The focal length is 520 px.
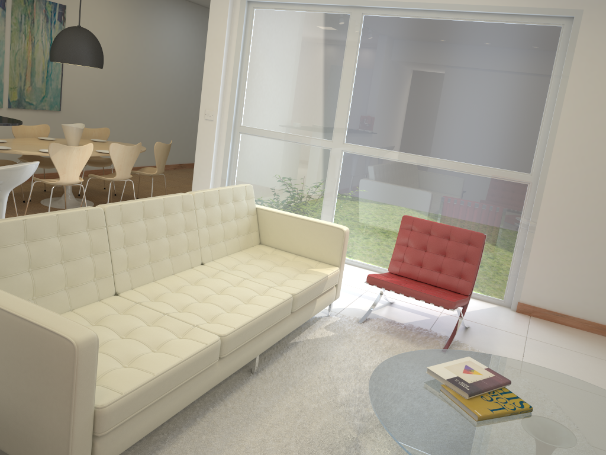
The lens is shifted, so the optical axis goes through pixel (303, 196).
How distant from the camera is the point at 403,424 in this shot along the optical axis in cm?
215

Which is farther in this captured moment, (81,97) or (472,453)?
(81,97)

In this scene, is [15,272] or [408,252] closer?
[15,272]

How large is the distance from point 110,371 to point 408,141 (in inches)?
149

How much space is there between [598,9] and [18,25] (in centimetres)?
676

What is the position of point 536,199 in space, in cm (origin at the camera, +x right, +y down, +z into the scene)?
(210, 3, 471)

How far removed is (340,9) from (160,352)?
162 inches

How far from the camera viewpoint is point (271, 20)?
5.76 metres

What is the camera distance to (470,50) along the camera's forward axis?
4889 millimetres

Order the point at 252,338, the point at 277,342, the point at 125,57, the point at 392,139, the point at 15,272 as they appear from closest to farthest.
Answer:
the point at 15,272 < the point at 252,338 < the point at 277,342 < the point at 392,139 < the point at 125,57

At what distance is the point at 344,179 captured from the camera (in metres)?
5.58

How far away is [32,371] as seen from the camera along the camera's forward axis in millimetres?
1900

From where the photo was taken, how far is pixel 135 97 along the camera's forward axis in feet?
29.7

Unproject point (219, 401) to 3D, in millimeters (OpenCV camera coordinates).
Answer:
(-445, 1095, 2804)

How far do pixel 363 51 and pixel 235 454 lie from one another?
13.3 feet

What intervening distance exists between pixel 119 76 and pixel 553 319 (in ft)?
23.9

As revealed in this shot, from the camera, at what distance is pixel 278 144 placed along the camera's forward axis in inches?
232

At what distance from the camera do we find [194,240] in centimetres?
357

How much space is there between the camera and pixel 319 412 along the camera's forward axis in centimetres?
284

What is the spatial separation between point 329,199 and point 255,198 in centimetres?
94

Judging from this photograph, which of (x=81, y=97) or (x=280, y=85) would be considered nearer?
(x=280, y=85)

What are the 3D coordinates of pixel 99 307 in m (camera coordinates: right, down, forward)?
(-1.06, 0.58, 2.74)

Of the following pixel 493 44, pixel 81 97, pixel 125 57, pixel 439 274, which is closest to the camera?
pixel 439 274
